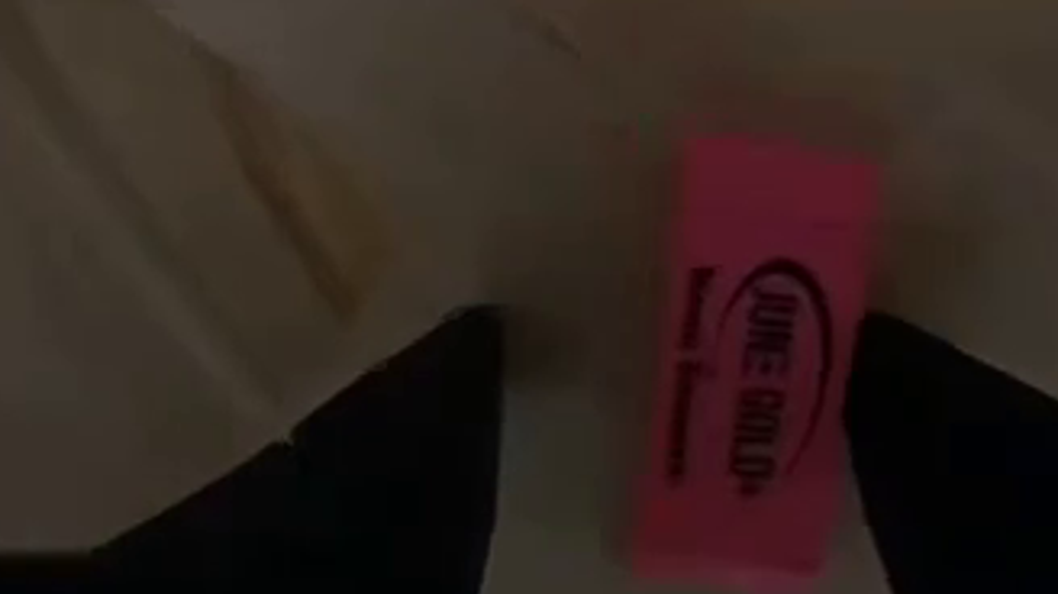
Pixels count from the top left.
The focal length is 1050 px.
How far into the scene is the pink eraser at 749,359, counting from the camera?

Roughly 106 millimetres from the viewpoint.

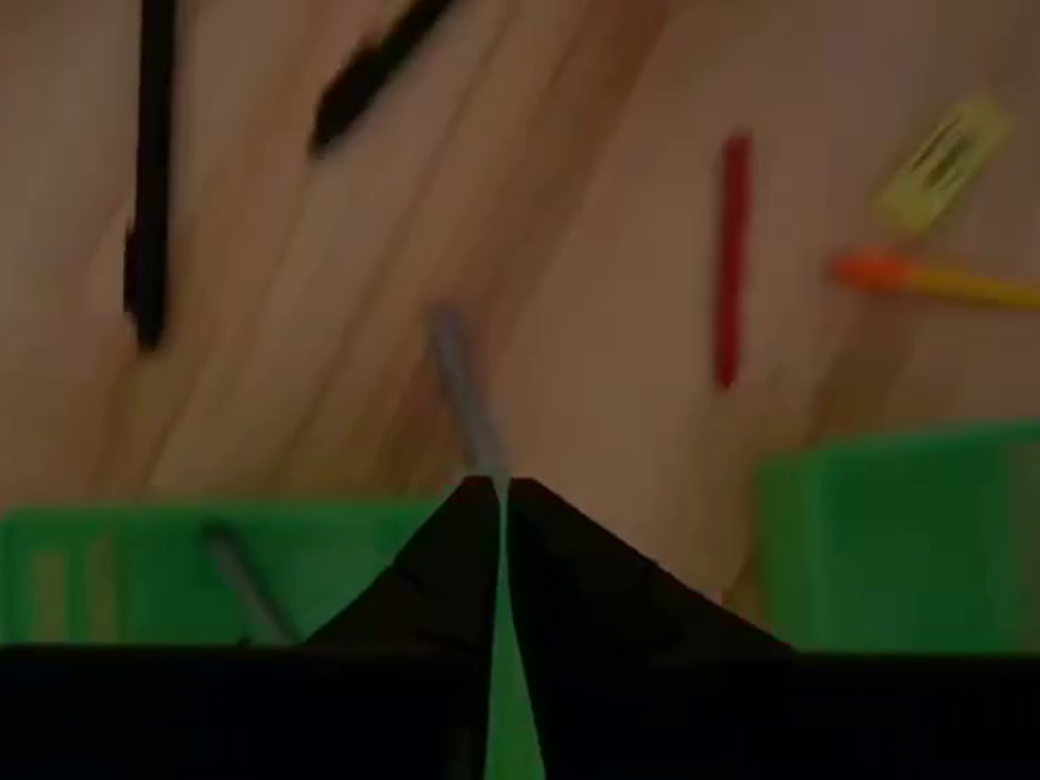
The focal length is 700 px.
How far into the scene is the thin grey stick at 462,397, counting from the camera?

Roughly 246 millimetres from the viewpoint.

